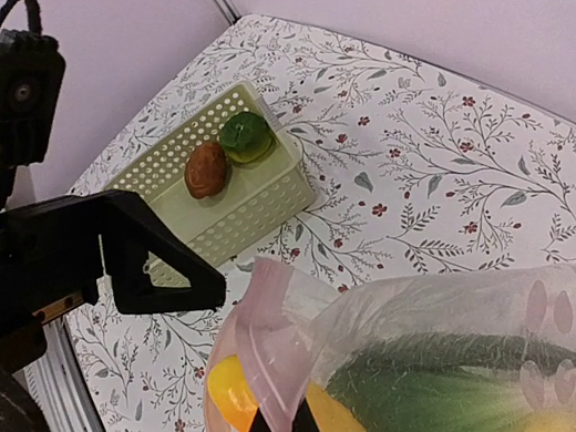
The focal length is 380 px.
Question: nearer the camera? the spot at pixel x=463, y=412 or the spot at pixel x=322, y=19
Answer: The spot at pixel x=463, y=412, I think.

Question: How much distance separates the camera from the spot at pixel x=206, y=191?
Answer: Around 51.9 centimeters.

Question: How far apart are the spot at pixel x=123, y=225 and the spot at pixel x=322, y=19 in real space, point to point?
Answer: The distance is about 60.6 centimeters.

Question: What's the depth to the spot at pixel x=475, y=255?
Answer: That's 35.2 centimeters.

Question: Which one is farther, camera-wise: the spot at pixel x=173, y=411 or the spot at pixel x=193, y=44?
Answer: Farther: the spot at pixel x=193, y=44

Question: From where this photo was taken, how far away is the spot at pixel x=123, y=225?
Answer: The camera is 17.6 centimeters from the spot at pixel x=123, y=225.

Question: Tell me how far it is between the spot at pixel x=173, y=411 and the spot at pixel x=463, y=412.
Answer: About 33.4 centimeters.

